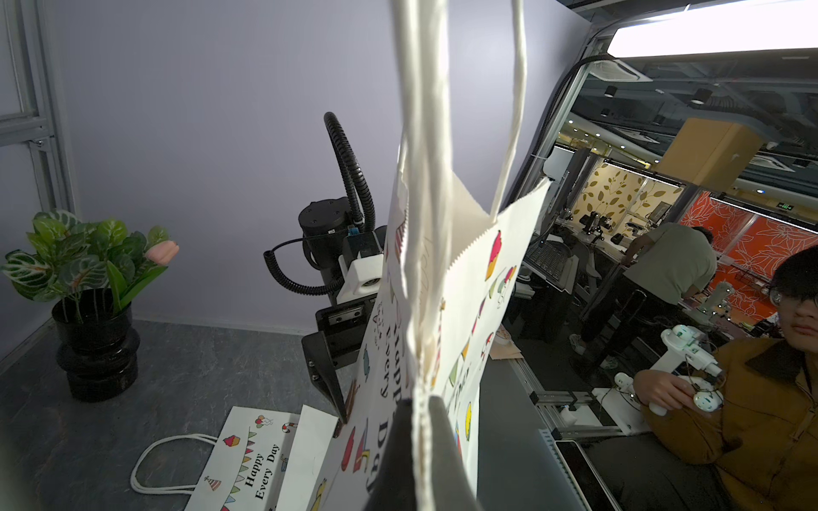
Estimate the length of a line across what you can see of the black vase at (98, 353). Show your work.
Real size ≈ 19.3 cm
Opposite edges: (81, 294), (112, 397)
Size in the image = √((112 − 81)² + (397 − 294)²) = 108 px
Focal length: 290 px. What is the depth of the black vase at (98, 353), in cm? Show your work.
Depth = focal length × real size / size in the image = 290 × 19.3 / 108 = 51.8 cm
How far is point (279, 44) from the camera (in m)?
0.558
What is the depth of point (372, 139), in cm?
67.1
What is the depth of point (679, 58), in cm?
49.3
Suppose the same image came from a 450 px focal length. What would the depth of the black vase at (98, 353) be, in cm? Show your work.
Depth = focal length × real size / size in the image = 450 × 19.3 / 108 = 80.4 cm
